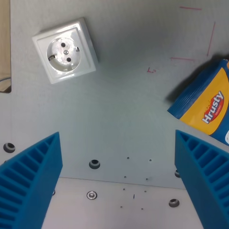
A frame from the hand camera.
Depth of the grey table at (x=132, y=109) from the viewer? around 0.436 metres
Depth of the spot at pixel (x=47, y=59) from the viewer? around 0.363 metres
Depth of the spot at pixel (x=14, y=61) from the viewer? around 0.405 metres
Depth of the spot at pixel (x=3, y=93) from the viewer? around 0.423 metres
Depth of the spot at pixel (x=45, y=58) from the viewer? around 0.363 metres
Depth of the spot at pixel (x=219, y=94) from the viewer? around 0.397 metres
